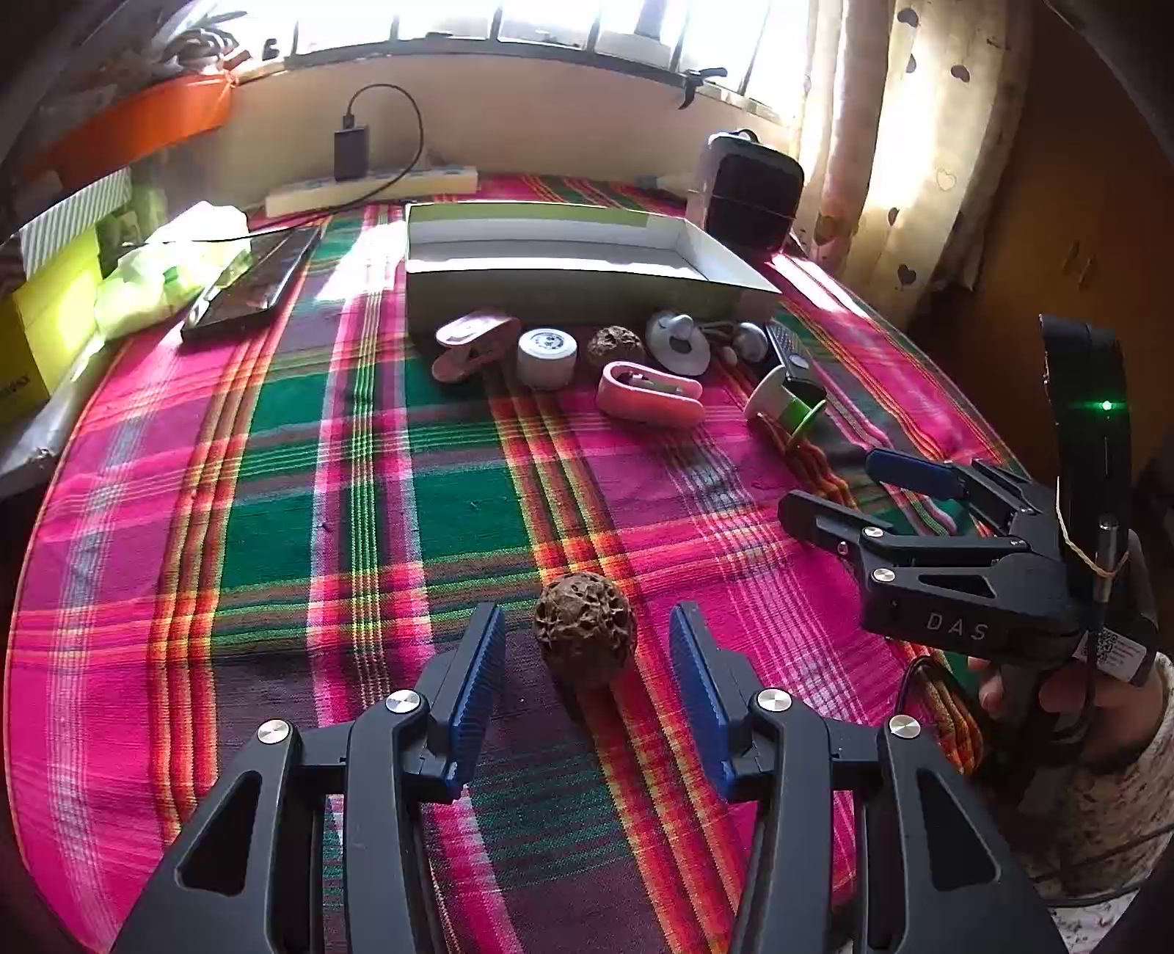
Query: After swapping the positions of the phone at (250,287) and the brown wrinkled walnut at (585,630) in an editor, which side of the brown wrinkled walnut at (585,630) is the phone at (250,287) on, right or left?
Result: Right
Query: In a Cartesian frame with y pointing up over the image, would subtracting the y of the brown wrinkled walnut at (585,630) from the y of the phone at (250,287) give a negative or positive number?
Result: Positive
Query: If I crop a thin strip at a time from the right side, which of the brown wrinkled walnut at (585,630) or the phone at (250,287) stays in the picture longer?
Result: The phone
